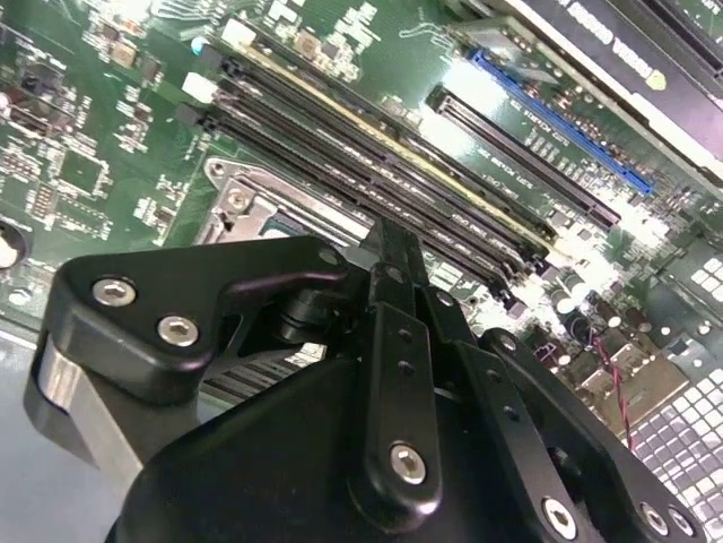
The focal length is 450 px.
Camera distance of point x=150, y=298?
A. 7.4 centimeters B. 3.0 centimeters C. 11.4 centimeters D. 4.7 centimeters
Answer: A. 7.4 centimeters
In this picture, how far from the camera is point x=589, y=162?
A. 11.2 centimeters B. 18.1 centimeters
Answer: B. 18.1 centimeters
Distance of point x=471, y=350 from the lens?
A. 21.5 centimeters B. 9.9 centimeters
Answer: B. 9.9 centimeters
How far away from the viewer does point x=122, y=424 sit?
A. 6.4 centimeters B. 3.1 centimeters
Answer: A. 6.4 centimeters
Work out how far point x=356, y=411 is from the camera's viewpoint.
A. 1.1 centimeters B. 4.0 centimeters C. 2.1 centimeters D. 7.4 centimeters
Answer: D. 7.4 centimeters
does the camera sit more than 3 centimeters from point x=357, y=449
A. Yes B. No
Answer: A. Yes
Distance of point x=357, y=449 relative to point x=471, y=350?
A. 2.4 centimeters B. 1.4 centimeters C. 0.8 centimeters D. 4.4 centimeters
Answer: D. 4.4 centimeters
